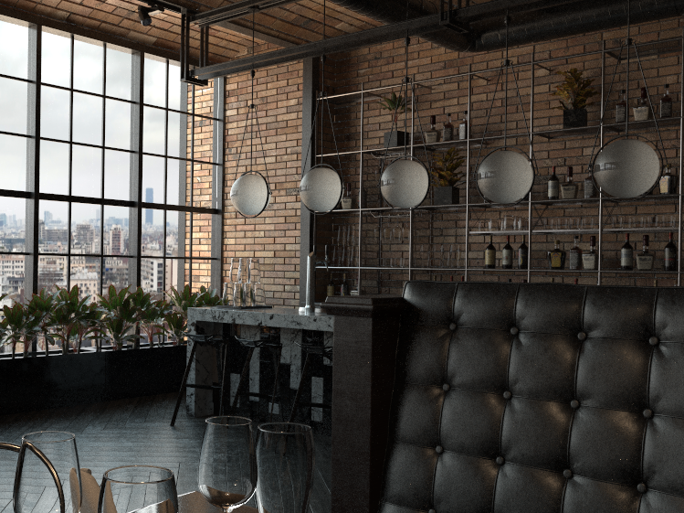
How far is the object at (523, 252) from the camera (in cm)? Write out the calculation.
Opposite edges: (523, 235), (522, 269)
Actual span ≈ 29.3 cm
Apparent span = √((523 − 522)² + (269 − 235)²) = 34 px
Focal length ≈ 810 px
Distance = focal length × actual span / apparent span = 810 × 29.3 / 34 = 698.0 cm
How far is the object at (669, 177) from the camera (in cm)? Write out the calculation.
Opposite edges: (669, 164), (666, 194)
Actual span ≈ 23.3 cm
Apparent span = √((669 − 666)² + (194 − 164)²) = 30 px
Distance = focal length × actual span / apparent span = 810 × 23.3 / 30 = 629.1 cm
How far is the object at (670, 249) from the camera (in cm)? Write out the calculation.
Opposite edges: (670, 232), (670, 270)
Actual span ≈ 29.3 cm
Apparent span = 270 − 232 = 38 px
Distance = focal length × actual span / apparent span = 810 × 29.3 / 38 = 624.6 cm
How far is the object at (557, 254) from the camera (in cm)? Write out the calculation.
Opposite edges: (556, 239), (556, 269)
Actual span ≈ 25.1 cm
Apparent span = 269 − 239 = 30 px
Distance = focal length × actual span / apparent span = 810 × 25.1 / 30 = 677.7 cm
